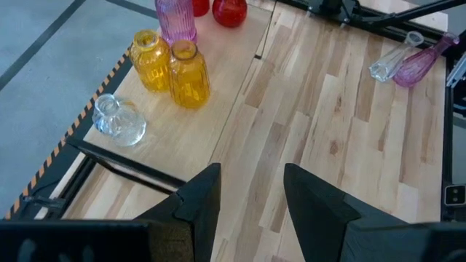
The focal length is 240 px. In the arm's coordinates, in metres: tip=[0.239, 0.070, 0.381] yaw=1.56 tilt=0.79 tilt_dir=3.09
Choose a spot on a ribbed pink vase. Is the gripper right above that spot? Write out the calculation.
Ribbed pink vase: pixel (175, 14)
Where the gripper would land: (231, 226)
Offset right in the picture ≈ -0.097 m
Offset up in the picture ≈ 0.303 m
Picture right, in the arm's axes = (cos(yaw), sin(yaw)) = (cos(1.56), sin(1.56)) = (0.011, 1.000)
Picture up, in the arm's axes = (-sin(yaw), cos(yaw)) = (-1.000, 0.011)
Move = offset right × picture right + offset up × picture up = -0.097 × (0.011, 1.000) + 0.303 × (-1.000, 0.011) = (-0.304, -0.094) m
New position = tip + move = (0.239, 0.070) + (-0.304, -0.094) = (-0.065, -0.024) m
Distance to move = √((-0.304)² + (-0.094)²) = 0.318 m
Lined up (within 0.02 m)? 0.318 ≥ 0.02, so no
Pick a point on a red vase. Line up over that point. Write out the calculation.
Red vase: pixel (230, 14)
Where the gripper would land: (231, 226)
Offset right in the picture ≈ -0.009 m
Offset up in the picture ≈ 0.365 m
Picture right, in the arm's axes = (cos(yaw), sin(yaw)) = (cos(1.56), sin(1.56)) = (0.011, 1.000)
Picture up, in the arm's axes = (-sin(yaw), cos(yaw)) = (-1.000, 0.011)
Move = offset right × picture right + offset up × picture up = -0.009 × (0.011, 1.000) + 0.365 × (-1.000, 0.011) = (-0.365, -0.005) m
New position = tip + move = (0.239, 0.070) + (-0.365, -0.005) = (-0.126, 0.065) m
Distance to move = √((-0.365)² + (-0.005)²) = 0.365 m
Lined up before the move (within 0.02 m)? 0.365 ≥ 0.02, so no
